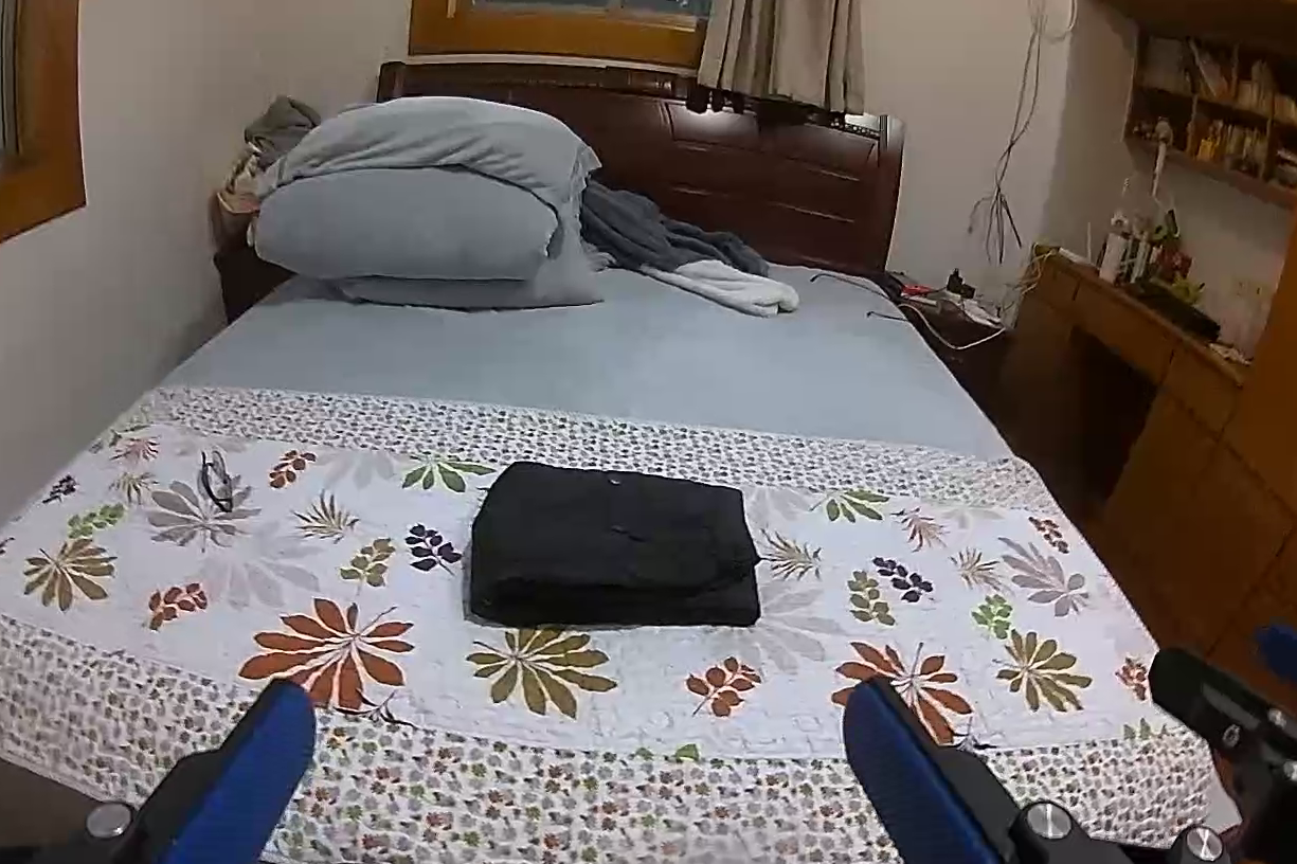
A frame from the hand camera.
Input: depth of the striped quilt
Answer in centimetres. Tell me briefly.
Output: I don't see any striped quilt in this image.
Input: Say the depth of the crumpled blanket. Answer in centimetres. Use a full sentence.
Output: Relative to the camera, the crumpled blanket sits at a depth of 167.4 cm.
Input: How long is the black pants in reality (centimetres)? Use a full sentence.
Output: The physical length of the black pants comes to roughly 33.4 cm.
Input: Find a floral quilt and give the pixel.
Output: <321, 646>
